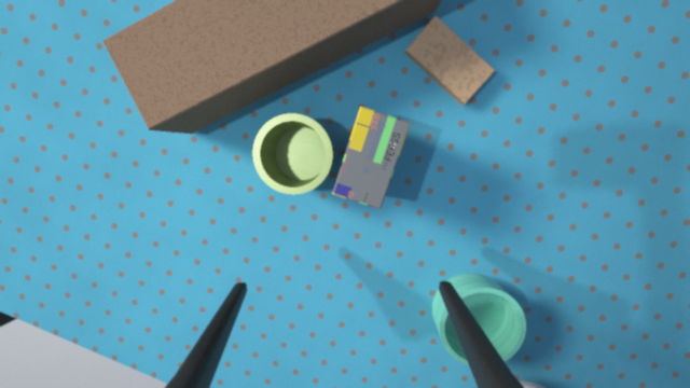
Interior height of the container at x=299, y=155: 1.3in
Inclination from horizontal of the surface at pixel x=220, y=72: 0°
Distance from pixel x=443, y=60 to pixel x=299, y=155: 4.5in
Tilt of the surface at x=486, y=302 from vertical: 90°
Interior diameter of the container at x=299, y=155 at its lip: 1.6in
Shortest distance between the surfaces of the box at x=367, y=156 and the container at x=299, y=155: 0.3in
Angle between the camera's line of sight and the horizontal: 82°
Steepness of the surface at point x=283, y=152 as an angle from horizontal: 0°
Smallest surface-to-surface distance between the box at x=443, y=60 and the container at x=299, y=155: 2.9in
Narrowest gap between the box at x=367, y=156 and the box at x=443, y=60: 1.6in
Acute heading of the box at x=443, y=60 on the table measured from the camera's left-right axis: 41°
